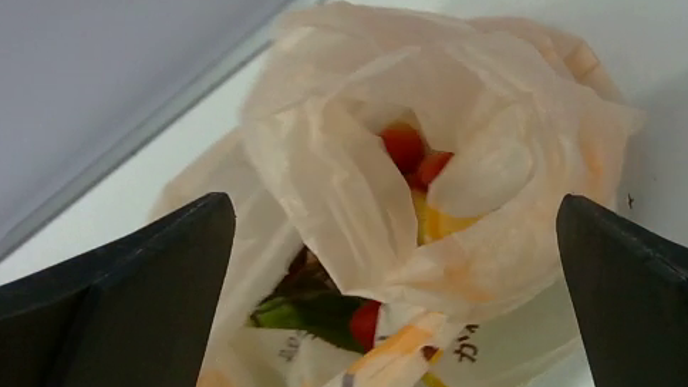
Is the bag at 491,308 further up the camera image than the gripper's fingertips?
No.
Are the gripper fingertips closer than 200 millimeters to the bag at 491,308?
Yes.
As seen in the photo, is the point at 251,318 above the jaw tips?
No.
